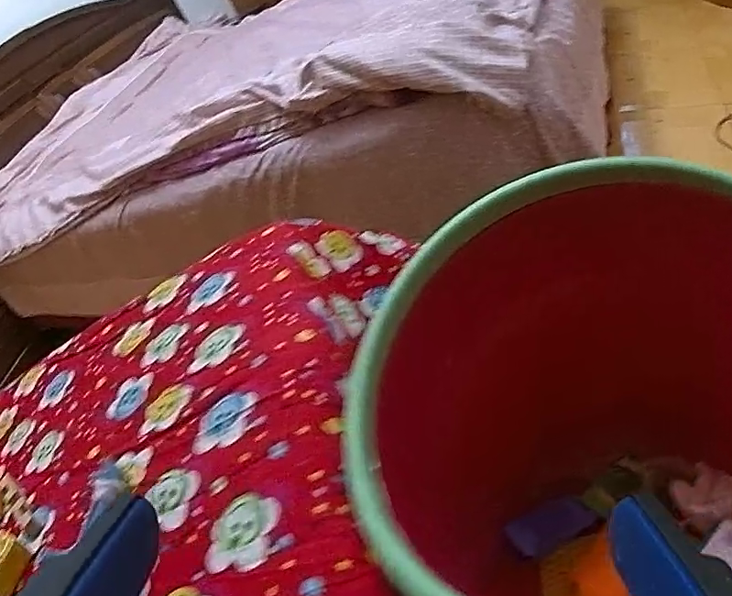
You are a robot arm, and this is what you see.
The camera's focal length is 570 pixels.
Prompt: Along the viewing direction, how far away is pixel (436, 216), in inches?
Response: 33.6

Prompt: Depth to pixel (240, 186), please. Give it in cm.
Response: 98.4

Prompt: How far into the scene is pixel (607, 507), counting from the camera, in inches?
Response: 14.6

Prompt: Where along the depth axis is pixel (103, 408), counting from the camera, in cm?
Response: 35.8

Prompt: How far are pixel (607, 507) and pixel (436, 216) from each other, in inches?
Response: 22.1

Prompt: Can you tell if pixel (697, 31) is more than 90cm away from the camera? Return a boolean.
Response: True

